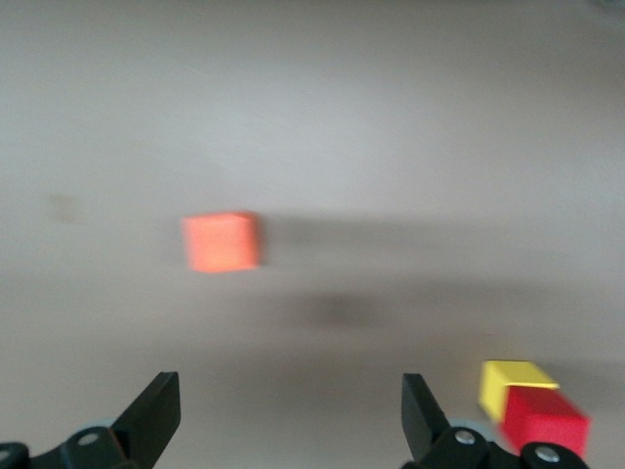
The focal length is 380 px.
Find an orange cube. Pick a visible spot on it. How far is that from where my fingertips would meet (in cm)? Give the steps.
Where the fingertips would meet: pixel (291, 381), depth ≈ 16.4 cm
Orange cube: pixel (222, 242), depth ≈ 34.6 cm
Ahead = object depth − fingertip depth = 34.6 − 16.4 = 18.2 cm
Right of the fingertips ≈ -7.5 cm
Down from the fingertips ≈ -5.9 cm
Total distance = √(ahead² + right² + down²) = √(18.2² + (-7.5)² + (-5.9)²) = 20.5 cm
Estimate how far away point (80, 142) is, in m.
0.375
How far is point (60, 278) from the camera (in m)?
0.399
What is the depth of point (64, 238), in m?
0.392
